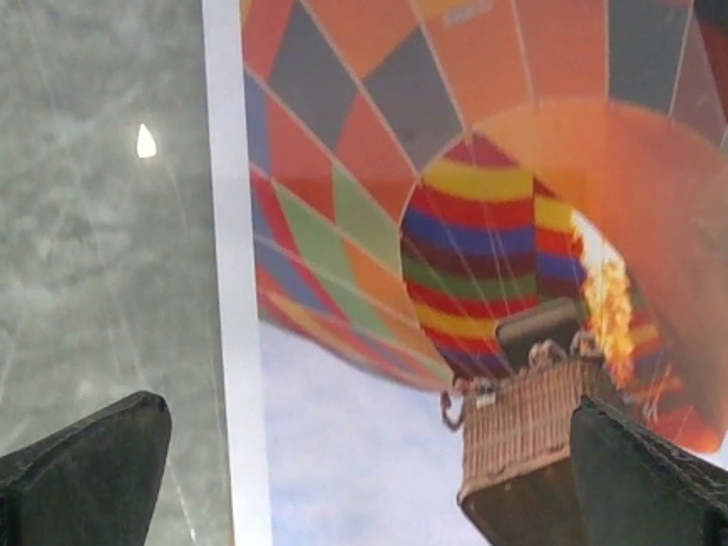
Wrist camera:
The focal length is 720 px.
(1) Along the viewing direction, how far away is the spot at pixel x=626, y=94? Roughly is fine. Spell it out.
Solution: thirty-five centimetres
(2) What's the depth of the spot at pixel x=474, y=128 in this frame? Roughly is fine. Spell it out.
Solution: thirty-five centimetres
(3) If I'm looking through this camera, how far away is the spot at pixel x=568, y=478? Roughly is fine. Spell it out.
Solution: thirty-four centimetres
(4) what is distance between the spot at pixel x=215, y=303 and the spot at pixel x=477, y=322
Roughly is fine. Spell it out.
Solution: twelve centimetres
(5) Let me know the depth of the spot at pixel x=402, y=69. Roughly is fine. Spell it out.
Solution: thirty-four centimetres
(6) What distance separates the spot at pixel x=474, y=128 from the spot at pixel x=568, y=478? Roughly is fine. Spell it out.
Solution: seventeen centimetres
